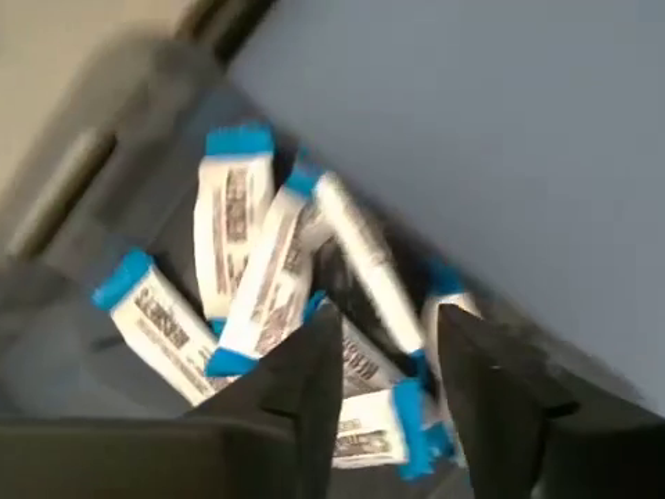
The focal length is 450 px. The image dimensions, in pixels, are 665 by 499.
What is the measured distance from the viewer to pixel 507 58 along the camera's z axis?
0.609ft

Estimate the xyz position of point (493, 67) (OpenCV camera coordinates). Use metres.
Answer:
(0.068, -0.077, 0.187)

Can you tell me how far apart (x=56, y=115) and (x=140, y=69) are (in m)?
0.05

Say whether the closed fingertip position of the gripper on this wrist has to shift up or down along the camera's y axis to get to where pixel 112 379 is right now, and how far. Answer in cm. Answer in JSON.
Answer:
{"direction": "down", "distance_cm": 3.9}

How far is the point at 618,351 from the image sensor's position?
0.590 ft

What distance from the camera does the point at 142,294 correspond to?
200mm

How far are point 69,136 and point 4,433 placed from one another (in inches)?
8.71

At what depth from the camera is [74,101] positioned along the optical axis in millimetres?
220

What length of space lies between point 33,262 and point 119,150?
0.07m

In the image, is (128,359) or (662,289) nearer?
(662,289)

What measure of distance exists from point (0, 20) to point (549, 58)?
0.26 meters

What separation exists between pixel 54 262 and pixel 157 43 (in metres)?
0.12

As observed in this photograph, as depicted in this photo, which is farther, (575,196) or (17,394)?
(17,394)

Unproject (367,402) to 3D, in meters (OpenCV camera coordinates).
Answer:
(0.013, 0.056, 0.163)

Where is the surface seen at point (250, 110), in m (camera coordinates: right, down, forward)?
(-0.037, -0.063, 0.205)

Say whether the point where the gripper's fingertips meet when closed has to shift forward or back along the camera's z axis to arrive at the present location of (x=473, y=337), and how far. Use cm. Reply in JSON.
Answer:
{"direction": "back", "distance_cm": 2.5}

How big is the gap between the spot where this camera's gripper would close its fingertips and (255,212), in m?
0.09

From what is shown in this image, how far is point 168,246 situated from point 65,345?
6.8 centimetres

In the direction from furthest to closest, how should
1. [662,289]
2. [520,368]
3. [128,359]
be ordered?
[128,359] → [662,289] → [520,368]

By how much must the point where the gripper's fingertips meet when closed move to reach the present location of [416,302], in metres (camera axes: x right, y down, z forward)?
(0.020, 0.002, 0.076)

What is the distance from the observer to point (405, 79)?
19.3cm

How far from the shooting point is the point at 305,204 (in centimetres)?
17.0

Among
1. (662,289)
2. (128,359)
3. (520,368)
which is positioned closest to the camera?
(520,368)

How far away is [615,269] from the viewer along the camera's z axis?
0.18 m

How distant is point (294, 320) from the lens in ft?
0.56

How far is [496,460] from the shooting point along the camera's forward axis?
73 millimetres
